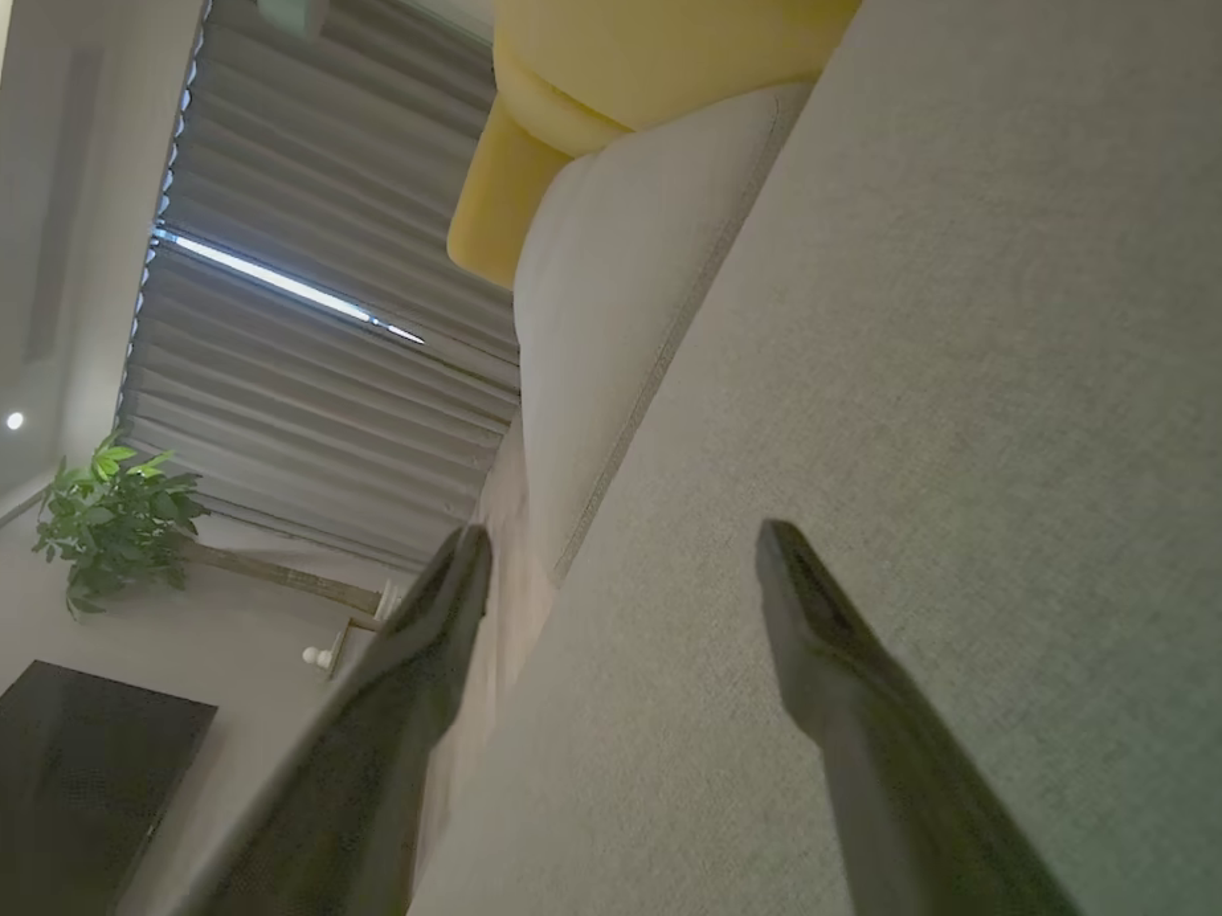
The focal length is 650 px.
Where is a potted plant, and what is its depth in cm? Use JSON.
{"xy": [110, 518], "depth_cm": 285.6}
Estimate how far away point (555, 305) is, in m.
1.13
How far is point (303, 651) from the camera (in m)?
3.26
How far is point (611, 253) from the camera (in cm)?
83.4
